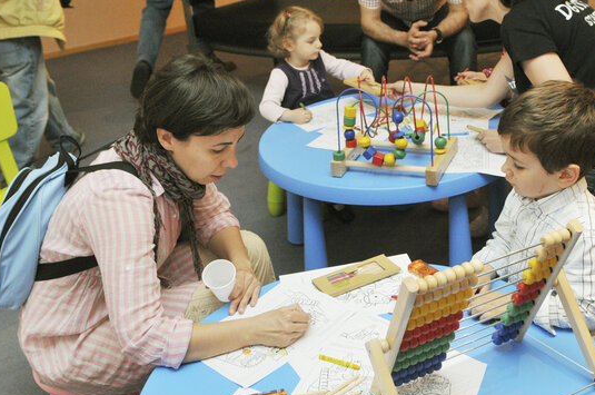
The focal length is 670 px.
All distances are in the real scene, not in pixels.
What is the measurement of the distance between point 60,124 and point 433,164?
270cm

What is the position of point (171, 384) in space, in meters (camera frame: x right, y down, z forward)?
(-0.25, 0.38, 1.39)

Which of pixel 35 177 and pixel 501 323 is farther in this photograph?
pixel 35 177

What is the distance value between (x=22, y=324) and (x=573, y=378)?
1.29 m

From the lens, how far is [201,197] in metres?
1.77

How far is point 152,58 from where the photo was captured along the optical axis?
194 inches

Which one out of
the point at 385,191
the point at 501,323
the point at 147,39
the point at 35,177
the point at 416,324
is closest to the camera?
the point at 416,324

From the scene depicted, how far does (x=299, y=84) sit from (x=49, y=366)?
65.7 inches

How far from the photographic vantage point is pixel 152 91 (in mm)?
1576

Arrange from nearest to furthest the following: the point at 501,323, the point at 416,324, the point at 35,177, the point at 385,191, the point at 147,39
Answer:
1. the point at 416,324
2. the point at 501,323
3. the point at 35,177
4. the point at 385,191
5. the point at 147,39

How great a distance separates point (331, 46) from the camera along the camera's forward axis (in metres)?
4.20

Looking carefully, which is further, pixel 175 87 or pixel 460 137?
pixel 460 137

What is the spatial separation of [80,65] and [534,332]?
198 inches

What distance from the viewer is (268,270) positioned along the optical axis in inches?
83.5

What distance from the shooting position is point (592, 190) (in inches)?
85.8

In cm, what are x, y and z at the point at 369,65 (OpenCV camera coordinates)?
(41, -75, 379)

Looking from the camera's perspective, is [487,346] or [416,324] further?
[487,346]

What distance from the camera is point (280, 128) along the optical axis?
2648 millimetres

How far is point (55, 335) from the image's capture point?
167 cm

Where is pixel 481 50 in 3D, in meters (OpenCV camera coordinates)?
(1.10, -0.88, 3.94)

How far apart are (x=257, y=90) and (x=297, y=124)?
226 cm

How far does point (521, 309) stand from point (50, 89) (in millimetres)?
3518

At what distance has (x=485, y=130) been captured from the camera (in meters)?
2.30
